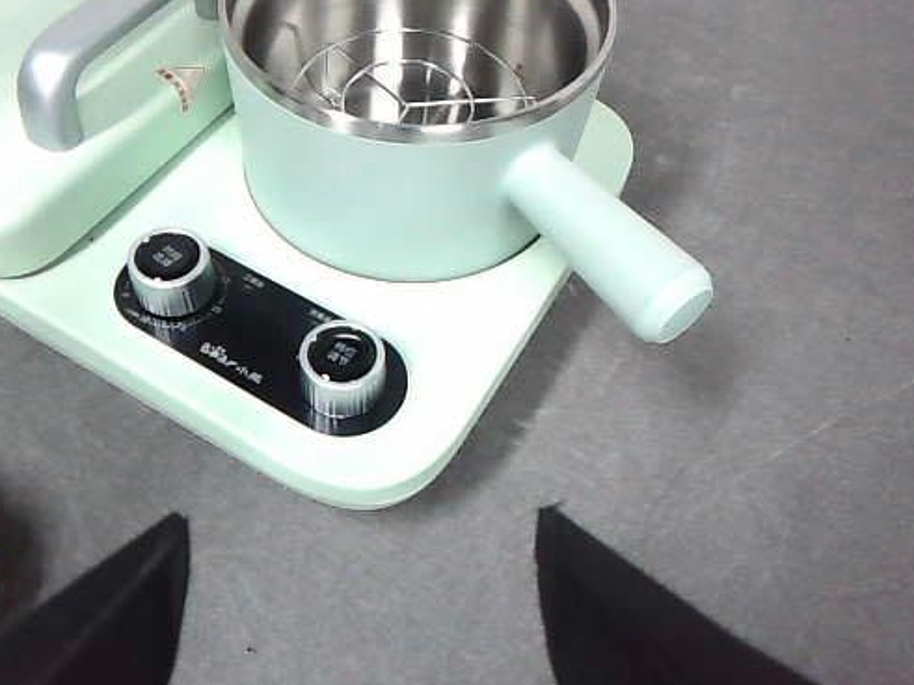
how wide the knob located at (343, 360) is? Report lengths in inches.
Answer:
1.2 in
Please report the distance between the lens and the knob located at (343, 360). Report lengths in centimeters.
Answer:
31.7 cm
